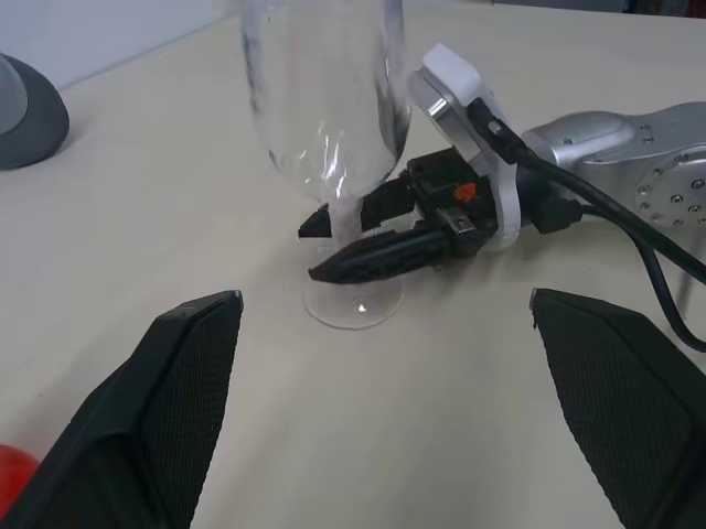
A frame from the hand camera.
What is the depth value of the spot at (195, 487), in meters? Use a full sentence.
The spot at (195, 487) appears at a camera distance of 0.073 meters.
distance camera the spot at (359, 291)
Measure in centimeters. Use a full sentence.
The spot at (359, 291) lies at roughly 27.9 centimeters from the camera.
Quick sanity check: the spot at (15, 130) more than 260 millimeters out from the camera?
yep
